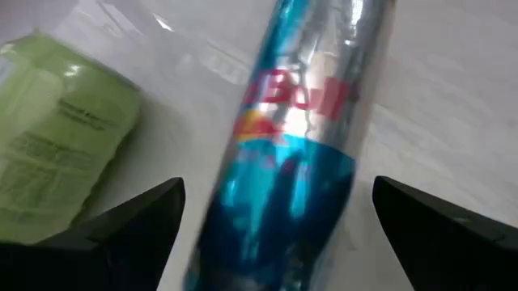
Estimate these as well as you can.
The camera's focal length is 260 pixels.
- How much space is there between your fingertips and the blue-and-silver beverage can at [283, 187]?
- ~23 millimeters
